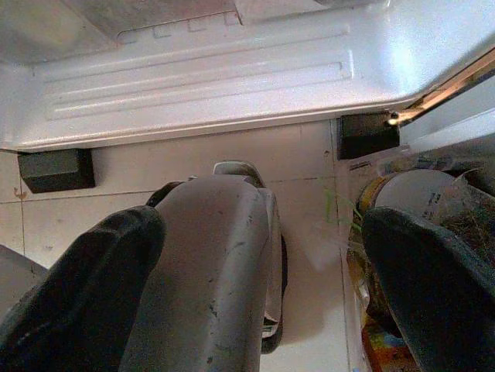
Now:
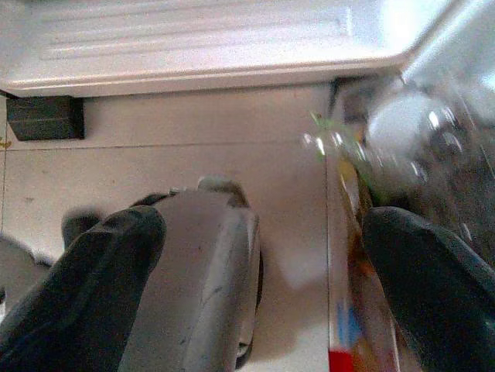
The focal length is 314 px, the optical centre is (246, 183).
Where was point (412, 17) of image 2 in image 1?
[419, 57]
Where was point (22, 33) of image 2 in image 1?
[28, 96]
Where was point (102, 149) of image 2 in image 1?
[113, 197]
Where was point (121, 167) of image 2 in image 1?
hidden
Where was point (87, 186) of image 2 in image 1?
hidden
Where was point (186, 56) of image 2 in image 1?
[187, 109]
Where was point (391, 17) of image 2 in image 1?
[396, 58]
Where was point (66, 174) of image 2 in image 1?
[81, 222]
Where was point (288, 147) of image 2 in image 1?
[298, 185]
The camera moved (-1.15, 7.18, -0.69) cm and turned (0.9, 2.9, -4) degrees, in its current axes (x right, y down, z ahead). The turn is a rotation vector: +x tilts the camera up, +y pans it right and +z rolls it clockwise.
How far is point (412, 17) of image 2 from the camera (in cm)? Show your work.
In image 1: (419, 57)
Lens distortion: small
Without the rotation = (419, 57) rotated by (-0.9, -2.9, 4) degrees = (406, 77)
Disparity in y = 77 − 17 = 60 px
Pixels from centre = 77 − 183 = -106 px
Depth = (focal length × move down − pixels from centre × move ahead) / disparity = (314 × 7.18 − (-106) × (-0.69)) / 60 = (2254.52 − 73.14) / 60 = 2181.38 / 60 = 36.4 cm
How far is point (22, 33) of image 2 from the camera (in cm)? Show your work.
In image 1: (28, 96)
Lens distortion: small
Without the rotation = (28, 96) rotated by (-0.9, -2.9, 4) degrees = (11, 82)
Disparity in y = 82 − 33 = 49 px
Pixels from centre = 82 − 183 = -101 px
Depth = (focal length × move down − pixels from centre × move ahead) / disparity = (314 × 7.18 − (-101) × (-0.69)) / 49 = (2254.52 − 69.69) / 49 = 2184.83 / 49 = 44.6 cm
